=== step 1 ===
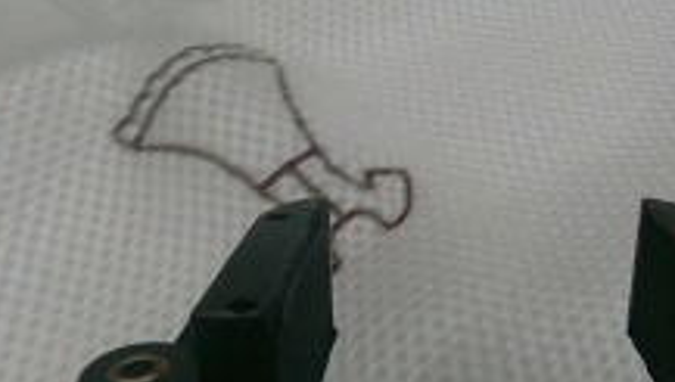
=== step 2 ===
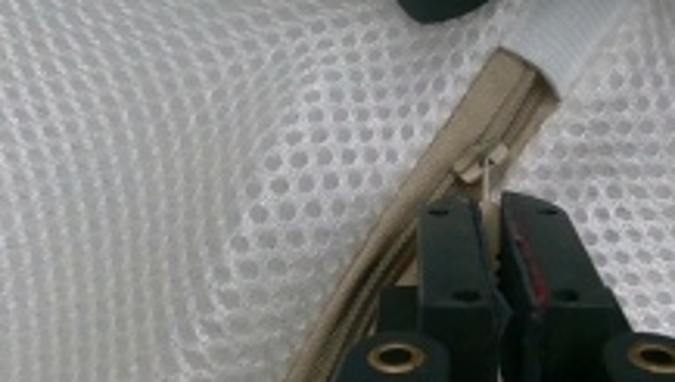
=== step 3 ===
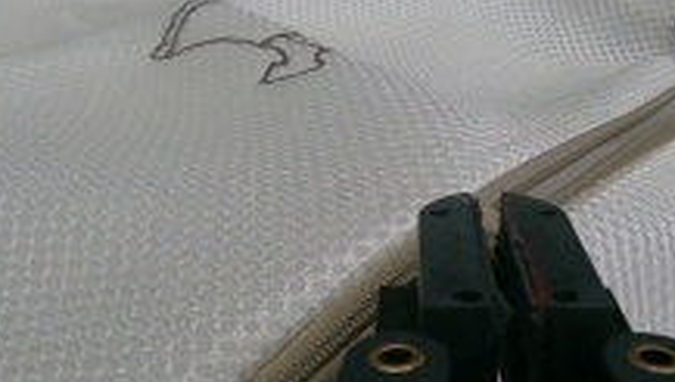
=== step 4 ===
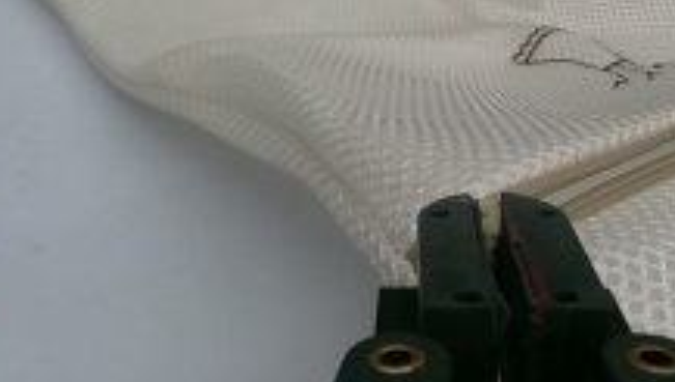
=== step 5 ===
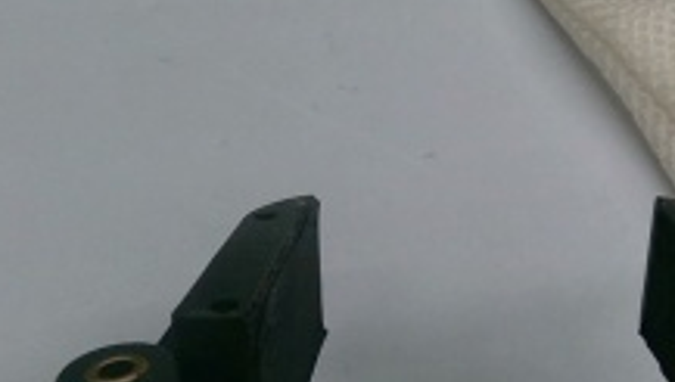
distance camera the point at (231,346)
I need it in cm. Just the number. 7.2
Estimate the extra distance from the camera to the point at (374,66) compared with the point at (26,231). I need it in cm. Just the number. 3.6
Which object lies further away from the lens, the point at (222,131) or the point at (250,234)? point at (222,131)
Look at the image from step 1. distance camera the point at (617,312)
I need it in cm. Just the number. 14.9
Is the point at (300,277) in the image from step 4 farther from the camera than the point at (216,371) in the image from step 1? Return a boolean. True
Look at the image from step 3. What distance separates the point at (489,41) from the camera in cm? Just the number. 33.1
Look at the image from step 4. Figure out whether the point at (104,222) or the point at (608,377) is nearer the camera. point at (608,377)
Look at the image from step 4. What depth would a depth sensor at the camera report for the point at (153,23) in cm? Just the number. 34.2
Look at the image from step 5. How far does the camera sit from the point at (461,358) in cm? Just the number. 13.5
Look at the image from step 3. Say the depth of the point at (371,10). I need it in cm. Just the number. 33.8
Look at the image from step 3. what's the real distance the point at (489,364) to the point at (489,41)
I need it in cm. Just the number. 27.5
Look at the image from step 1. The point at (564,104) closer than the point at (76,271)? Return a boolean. False
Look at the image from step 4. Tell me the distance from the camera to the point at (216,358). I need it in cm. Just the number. 22.0
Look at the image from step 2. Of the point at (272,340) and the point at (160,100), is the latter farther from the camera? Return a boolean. True
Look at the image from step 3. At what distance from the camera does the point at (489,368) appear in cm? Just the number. 7.9
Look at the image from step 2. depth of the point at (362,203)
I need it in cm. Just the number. 14.0
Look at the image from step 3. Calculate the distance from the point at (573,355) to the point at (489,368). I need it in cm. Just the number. 1.0
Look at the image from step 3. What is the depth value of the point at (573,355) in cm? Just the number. 7.5
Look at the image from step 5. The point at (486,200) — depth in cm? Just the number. 16.3
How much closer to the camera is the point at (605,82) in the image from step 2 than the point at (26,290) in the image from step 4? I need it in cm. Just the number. 9.0
